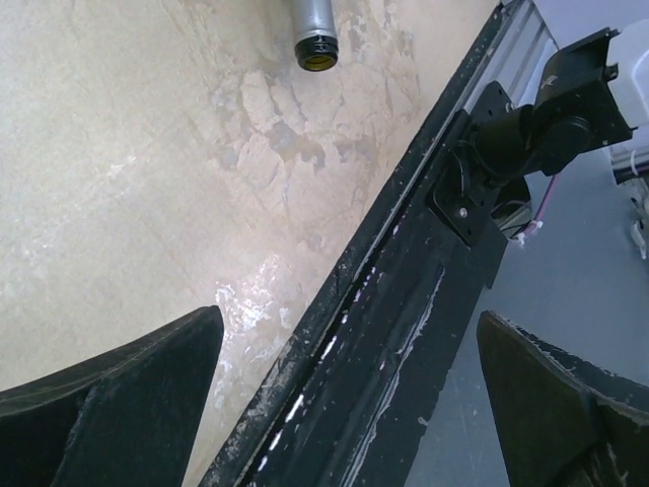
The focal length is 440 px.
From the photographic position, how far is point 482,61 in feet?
1.58

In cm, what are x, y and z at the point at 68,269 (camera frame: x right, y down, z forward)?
(-12.7, 1.3, 23.1)

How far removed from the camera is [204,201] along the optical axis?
0.28 metres

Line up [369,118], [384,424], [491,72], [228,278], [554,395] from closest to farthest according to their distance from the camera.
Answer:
1. [554,395]
2. [228,278]
3. [384,424]
4. [369,118]
5. [491,72]

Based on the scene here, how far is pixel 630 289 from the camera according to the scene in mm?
601

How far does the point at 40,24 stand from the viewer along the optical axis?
24.3 centimetres

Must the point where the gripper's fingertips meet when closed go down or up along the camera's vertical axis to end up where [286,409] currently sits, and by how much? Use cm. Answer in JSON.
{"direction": "down", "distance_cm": 8.1}

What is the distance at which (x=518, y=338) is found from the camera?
106mm

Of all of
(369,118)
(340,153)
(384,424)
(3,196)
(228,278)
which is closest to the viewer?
(3,196)

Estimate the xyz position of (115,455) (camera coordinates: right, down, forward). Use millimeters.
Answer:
(-41, 42, 91)

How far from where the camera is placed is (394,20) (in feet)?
1.34

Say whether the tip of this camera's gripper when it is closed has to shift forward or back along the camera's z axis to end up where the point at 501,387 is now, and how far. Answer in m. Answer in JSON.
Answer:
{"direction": "back", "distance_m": 0.032}

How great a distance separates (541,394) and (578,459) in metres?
0.02

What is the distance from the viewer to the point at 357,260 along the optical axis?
1.100 feet

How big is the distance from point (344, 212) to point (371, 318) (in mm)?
83

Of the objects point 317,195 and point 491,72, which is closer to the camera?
point 317,195

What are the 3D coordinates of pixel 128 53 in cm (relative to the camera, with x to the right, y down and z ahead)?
(-11.3, -11.0, 26.5)

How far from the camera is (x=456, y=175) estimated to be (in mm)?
404

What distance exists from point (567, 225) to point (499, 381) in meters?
0.48

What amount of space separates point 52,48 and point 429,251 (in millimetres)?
290

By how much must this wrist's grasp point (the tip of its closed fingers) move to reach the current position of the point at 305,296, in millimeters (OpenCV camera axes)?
(-21, 12, 157)

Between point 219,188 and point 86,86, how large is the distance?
0.09m

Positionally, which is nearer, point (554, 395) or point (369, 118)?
point (554, 395)

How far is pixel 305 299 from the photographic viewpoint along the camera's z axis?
30.5cm

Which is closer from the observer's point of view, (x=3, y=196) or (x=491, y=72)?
(x=3, y=196)

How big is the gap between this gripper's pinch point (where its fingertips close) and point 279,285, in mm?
152
